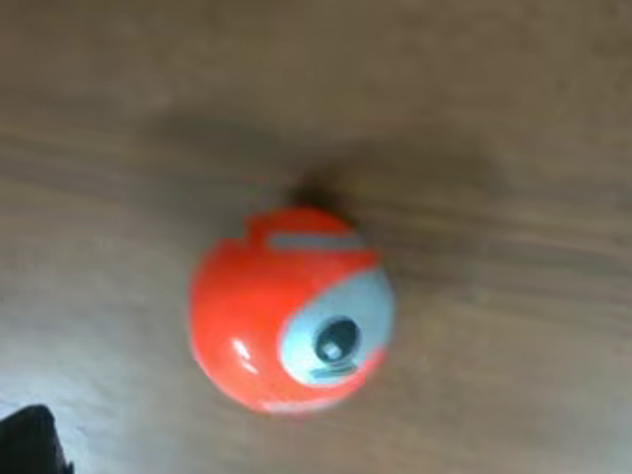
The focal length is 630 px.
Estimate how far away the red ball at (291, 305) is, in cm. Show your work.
Physical span ≈ 5.6 cm
Endpoints: (291, 208), (291, 411)
Span in pixels = 411 − 208 = 203 px
Distance from the camera = focal length × physical span ÷ span in pixels = 630 × 5.6 ÷ 203 = 17.4 cm
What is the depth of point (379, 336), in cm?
17.4
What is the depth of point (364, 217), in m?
0.211
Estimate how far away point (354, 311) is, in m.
0.167
